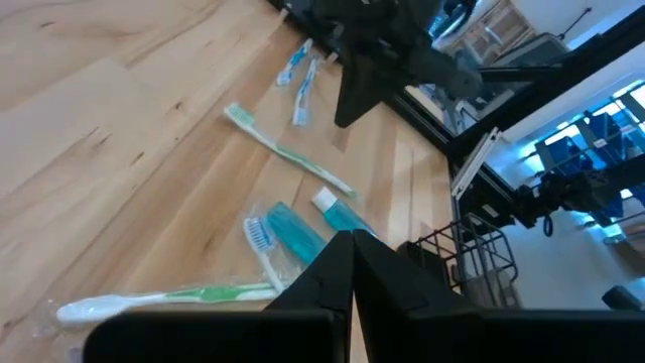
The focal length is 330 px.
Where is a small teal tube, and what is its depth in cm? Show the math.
Position in the image: (344, 220)
Opposite edges: (334, 228), (351, 209)
Size in the image = sqrt((351 - 334)**2 + (228 - 209)**2) = 25 px
True size ~ 3.0 cm
Depth = focal length * true size / size in the image = 330 * 3.0 / 25 = 39.6 cm
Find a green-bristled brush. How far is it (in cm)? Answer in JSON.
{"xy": [93, 309], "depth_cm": 18.9}
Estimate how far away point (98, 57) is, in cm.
28.9
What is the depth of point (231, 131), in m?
0.343
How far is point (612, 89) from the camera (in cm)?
373.2
